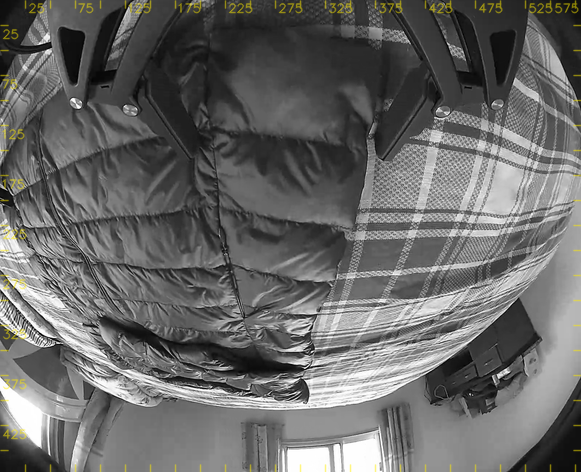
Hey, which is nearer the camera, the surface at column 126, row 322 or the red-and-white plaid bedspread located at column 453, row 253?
The red-and-white plaid bedspread located at column 453, row 253.
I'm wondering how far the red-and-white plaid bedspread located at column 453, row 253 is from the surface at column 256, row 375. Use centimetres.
26.2 centimetres.
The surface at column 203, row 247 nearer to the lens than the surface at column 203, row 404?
Yep.
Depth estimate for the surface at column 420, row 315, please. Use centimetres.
22.4 centimetres.
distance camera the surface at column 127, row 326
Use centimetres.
21.4 centimetres.
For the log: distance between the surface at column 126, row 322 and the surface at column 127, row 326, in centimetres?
1.1 centimetres.
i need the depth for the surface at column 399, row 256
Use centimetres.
15.8 centimetres.
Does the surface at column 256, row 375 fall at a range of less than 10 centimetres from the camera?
Nope.
